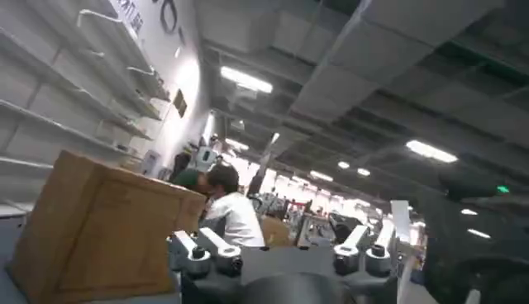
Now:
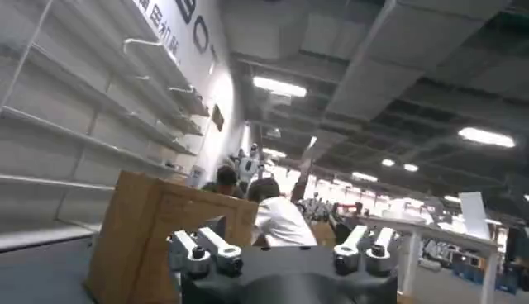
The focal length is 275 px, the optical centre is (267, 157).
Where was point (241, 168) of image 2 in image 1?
[199, 158]
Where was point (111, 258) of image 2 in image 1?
[41, 242]
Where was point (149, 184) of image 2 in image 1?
[89, 169]
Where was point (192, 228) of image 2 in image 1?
[134, 216]
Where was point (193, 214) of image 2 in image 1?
[136, 202]
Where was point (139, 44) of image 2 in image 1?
[96, 17]
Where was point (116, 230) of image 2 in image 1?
[49, 214]
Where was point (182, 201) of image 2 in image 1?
[124, 188]
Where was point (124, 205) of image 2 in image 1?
[60, 188]
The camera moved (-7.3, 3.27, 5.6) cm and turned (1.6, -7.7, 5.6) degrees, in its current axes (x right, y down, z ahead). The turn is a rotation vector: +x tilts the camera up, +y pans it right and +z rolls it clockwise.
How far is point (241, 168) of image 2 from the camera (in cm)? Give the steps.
Match in image 1: (199, 158)
Lens distortion: small
With the camera's turn undone = (199, 158) rotated by (-1.6, 7.7, -5.6) degrees = (238, 170)
Disparity in x = 238 − 241 = -3 px, too small to triangulate
Depth by eye ≈ 551.6 cm
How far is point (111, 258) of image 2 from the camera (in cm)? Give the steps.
Match in image 1: (41, 242)
Lens distortion: small
With the camera's turn undone = (41, 242) rotated by (-1.6, 7.7, -5.6) degrees = (104, 261)
Disparity in x = 104 − 111 = -7 px, too small to triangulate
Depth by eye ≈ 129.6 cm
